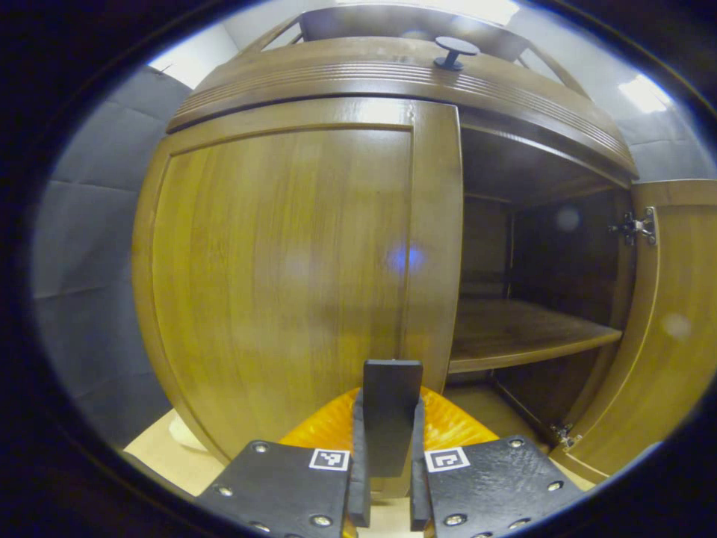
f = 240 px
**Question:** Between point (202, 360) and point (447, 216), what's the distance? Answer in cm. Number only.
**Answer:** 20.0

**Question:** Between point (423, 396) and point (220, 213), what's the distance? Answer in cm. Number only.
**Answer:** 17.0

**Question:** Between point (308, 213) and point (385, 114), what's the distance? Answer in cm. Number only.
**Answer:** 9.0

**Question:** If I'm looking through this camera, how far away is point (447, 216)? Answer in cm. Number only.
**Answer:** 11.7

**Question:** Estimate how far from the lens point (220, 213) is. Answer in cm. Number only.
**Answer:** 13.1

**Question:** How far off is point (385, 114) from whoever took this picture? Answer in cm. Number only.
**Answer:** 12.4

